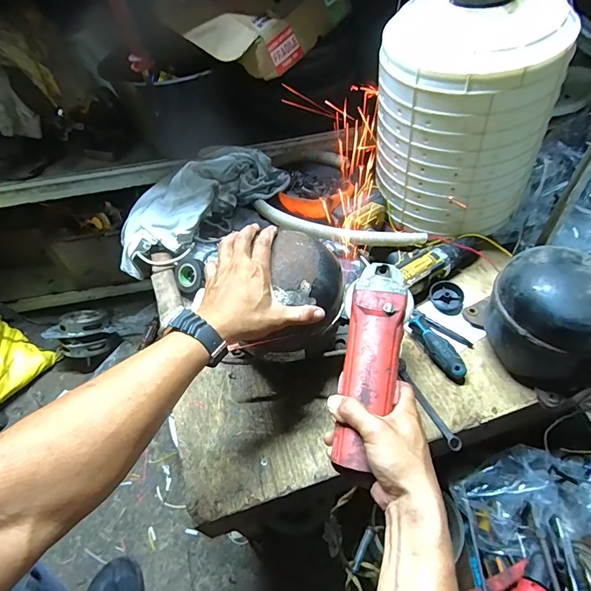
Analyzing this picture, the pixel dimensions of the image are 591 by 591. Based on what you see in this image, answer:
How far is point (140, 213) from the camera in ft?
2.639

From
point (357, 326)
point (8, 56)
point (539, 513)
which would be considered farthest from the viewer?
point (8, 56)

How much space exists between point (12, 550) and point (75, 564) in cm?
64.1

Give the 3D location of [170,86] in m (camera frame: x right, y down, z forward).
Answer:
(-0.219, -0.366, 0.714)

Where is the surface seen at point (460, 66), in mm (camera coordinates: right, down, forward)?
(222, -309, 548)

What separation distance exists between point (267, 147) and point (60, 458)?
2.410 feet

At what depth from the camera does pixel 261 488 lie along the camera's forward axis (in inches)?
21.38

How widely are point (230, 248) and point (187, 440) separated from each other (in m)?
0.288

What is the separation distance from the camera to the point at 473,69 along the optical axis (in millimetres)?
543

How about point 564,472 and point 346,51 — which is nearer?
point 564,472

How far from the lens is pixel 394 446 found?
0.367 metres

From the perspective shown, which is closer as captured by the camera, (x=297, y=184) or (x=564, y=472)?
(x=564, y=472)

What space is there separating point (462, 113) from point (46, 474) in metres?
0.638

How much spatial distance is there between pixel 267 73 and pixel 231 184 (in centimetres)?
20.2

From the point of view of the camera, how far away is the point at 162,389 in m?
0.384

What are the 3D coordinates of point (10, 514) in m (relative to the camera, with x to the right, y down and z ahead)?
(-0.205, 0.157, 0.292)

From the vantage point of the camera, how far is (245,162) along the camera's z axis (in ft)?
2.612

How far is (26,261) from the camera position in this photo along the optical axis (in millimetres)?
1095

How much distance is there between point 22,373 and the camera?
3.249ft

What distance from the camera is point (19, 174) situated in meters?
0.849

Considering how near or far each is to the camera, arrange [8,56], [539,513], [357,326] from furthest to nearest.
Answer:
[8,56] > [539,513] > [357,326]

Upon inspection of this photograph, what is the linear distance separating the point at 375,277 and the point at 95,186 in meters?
0.667

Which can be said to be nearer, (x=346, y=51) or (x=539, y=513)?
(x=539, y=513)
